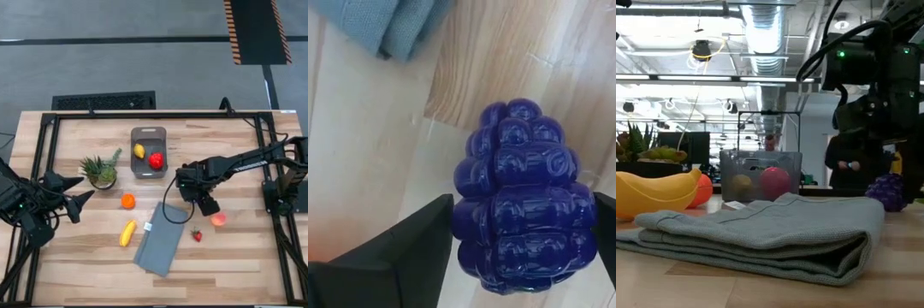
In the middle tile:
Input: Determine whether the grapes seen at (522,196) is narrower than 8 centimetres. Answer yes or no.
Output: Yes
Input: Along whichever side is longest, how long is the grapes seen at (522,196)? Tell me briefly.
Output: Estimated 6 centimetres.
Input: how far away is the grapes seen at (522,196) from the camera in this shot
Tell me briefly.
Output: I'd say 8 centimetres.
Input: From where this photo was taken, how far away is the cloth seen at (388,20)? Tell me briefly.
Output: The camera is 9 centimetres from the cloth seen at (388,20).
